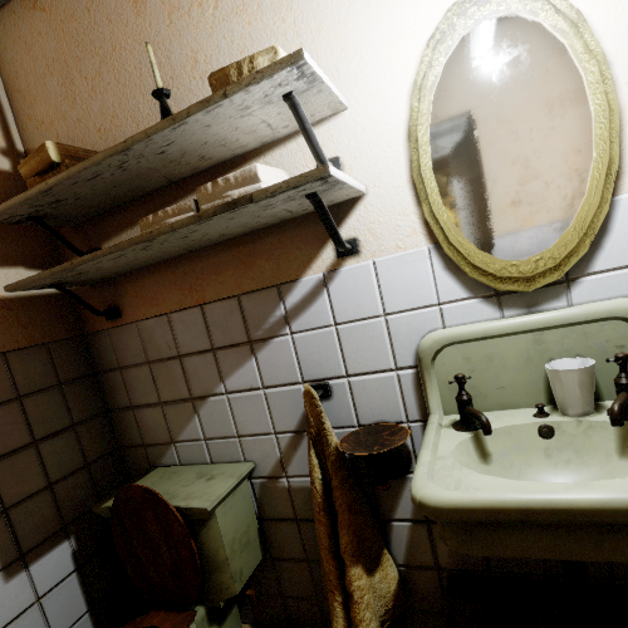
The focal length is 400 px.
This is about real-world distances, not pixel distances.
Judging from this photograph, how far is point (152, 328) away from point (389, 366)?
3.27 ft

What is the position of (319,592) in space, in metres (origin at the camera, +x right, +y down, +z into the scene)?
(0.02, 1.15, 1.57)

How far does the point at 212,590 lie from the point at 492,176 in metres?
1.64

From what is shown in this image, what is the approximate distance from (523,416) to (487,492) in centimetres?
43

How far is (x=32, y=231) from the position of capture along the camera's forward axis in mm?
1728

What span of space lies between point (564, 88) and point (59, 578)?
2312 millimetres

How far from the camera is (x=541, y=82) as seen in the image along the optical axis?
3.50ft

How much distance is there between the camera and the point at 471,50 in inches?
43.8

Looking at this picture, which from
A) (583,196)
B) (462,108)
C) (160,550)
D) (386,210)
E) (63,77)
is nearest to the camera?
(583,196)

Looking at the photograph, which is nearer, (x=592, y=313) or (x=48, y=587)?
(x=592, y=313)

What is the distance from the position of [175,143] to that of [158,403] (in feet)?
3.49

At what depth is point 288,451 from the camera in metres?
1.52

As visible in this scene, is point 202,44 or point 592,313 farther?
point 202,44

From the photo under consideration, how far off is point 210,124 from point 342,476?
3.74 feet

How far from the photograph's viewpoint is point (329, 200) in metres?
1.25

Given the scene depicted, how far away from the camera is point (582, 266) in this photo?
1.11 meters

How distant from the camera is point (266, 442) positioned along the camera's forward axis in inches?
61.2

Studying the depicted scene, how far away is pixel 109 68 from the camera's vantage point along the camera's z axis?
5.13ft

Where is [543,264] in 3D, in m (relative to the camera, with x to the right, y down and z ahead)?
(0.61, -0.13, 1.10)

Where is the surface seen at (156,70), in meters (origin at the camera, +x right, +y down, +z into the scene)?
(-0.49, -0.74, 1.30)

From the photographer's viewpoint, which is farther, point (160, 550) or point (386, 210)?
point (160, 550)

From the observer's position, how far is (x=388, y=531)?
1420 mm

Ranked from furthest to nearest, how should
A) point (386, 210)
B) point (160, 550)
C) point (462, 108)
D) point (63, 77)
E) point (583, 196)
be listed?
point (63, 77) > point (160, 550) > point (386, 210) > point (462, 108) > point (583, 196)
